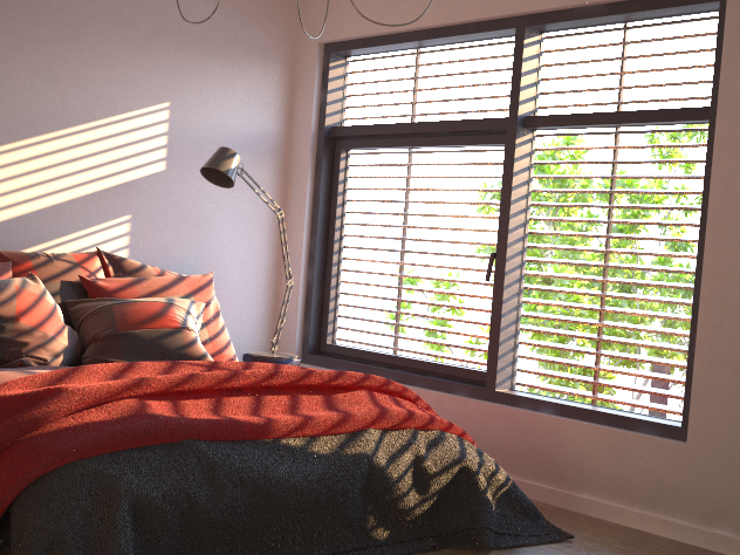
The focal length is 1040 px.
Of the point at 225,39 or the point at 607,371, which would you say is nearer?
the point at 607,371

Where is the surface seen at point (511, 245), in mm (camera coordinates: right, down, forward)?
(710, -161, 5220)

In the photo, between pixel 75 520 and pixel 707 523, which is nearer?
pixel 75 520

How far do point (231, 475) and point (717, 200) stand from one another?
2.34m

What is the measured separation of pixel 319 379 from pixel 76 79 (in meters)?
2.38

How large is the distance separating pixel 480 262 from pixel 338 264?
1.13 metres

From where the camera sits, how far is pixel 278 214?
5834 millimetres

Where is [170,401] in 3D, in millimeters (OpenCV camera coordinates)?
(-698, 432, 3617)

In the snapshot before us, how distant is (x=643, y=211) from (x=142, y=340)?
7.71 feet

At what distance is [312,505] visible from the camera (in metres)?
3.57

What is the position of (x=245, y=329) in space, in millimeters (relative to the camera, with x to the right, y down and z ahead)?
(-754, 316, 6263)

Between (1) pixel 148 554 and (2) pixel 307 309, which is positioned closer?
(1) pixel 148 554

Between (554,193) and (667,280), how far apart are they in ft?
2.53

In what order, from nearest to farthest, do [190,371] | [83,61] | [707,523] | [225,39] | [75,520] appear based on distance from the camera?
[75,520]
[190,371]
[707,523]
[83,61]
[225,39]

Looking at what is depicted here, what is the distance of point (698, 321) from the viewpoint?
172 inches

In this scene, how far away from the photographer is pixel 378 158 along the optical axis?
20.0 ft

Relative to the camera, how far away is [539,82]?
5247 mm

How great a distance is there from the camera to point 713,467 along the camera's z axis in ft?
14.1

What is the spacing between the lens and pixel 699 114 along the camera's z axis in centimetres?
452

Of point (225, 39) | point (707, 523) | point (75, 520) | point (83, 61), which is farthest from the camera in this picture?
point (225, 39)

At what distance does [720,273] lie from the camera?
4304 mm

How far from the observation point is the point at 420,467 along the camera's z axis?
399 centimetres

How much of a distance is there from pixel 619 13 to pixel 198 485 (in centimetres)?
293
